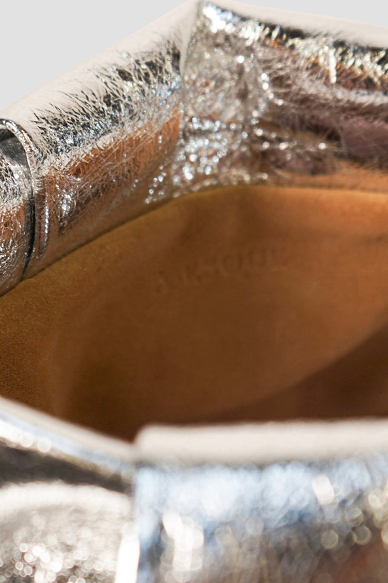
Q: Actual length of the embossed logo stamp, please. Answer in metres. Reply in plain English.
A: Approximately 0.048 metres.
Q: What distance is the embossed logo stamp from the camera at? Answer in metres. Reply in plain English.
A: 0.375 metres, roughly.
